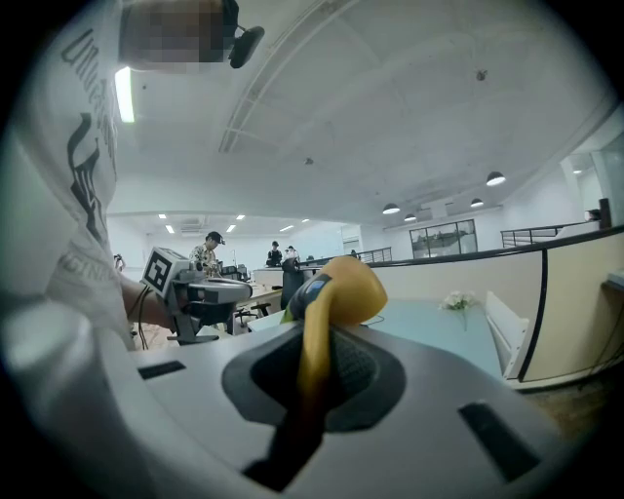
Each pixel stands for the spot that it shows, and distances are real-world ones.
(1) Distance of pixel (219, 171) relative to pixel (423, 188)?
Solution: 6.45 meters
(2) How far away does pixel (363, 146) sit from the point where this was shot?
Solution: 2.93 meters
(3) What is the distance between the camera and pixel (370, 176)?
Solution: 4.05 meters
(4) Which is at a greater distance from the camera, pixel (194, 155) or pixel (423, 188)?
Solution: pixel (423, 188)
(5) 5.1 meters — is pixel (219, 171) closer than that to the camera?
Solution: yes
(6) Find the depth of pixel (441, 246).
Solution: 5.34 meters
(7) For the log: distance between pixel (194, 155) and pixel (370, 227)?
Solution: 6.35 meters
